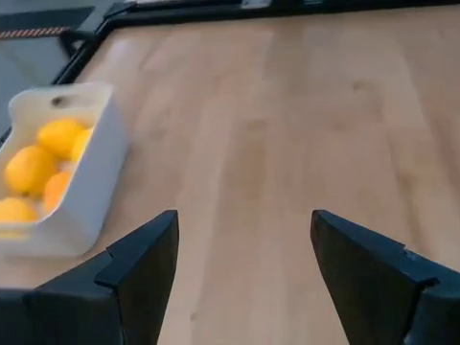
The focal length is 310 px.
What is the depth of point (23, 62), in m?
2.49
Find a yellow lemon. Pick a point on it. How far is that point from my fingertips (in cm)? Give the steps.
Where the fingertips would meet: at (247, 230), depth ≈ 11.0 cm
Yellow lemon: at (31, 166), depth ≈ 35.7 cm
Forward = object depth - fingertip depth = 35.7 - 11.0 = 24.7 cm
Right of the fingertips ≈ -22.6 cm
Down from the fingertips ≈ -3.0 cm
Total distance = √(forward² + right² + down²) = √(24.7² + (-22.6)² + (-3.0)²) = 33.6 cm
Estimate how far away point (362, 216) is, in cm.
30.2
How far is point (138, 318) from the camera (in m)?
0.07
